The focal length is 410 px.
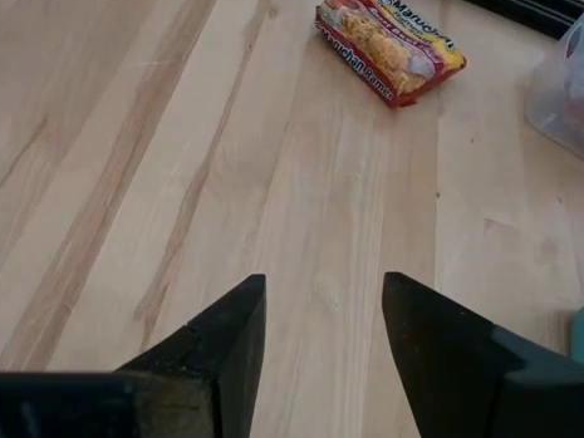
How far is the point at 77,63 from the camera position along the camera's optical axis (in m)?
0.30

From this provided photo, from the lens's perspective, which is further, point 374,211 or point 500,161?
point 500,161

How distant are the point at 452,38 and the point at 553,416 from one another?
1.588 feet

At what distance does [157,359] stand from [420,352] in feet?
0.17

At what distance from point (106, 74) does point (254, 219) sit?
0.16m

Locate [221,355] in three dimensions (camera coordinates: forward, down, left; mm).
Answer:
(62, 21, 11)

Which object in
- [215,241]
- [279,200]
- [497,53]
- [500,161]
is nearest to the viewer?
[215,241]

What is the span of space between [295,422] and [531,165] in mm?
328

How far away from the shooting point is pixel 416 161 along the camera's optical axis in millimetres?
357

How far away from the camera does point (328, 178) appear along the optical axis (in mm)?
322

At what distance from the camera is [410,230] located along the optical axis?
0.32 metres

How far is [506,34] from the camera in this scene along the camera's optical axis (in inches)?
19.08

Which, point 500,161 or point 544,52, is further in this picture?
point 544,52

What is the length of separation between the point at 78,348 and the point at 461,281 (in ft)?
0.88

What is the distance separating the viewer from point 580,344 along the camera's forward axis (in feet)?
0.99

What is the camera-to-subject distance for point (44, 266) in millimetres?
236

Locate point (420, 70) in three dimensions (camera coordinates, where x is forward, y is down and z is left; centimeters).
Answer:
(35.7, -13.0, -11.2)

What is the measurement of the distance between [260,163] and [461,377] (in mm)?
256

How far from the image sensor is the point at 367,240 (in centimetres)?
30.7

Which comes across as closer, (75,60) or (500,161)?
(75,60)

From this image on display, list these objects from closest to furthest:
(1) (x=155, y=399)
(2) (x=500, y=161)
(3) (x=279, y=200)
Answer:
(1) (x=155, y=399)
(3) (x=279, y=200)
(2) (x=500, y=161)

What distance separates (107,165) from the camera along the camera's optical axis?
0.27 m

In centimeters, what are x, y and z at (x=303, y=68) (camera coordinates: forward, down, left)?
(36.6, -13.6, -1.0)
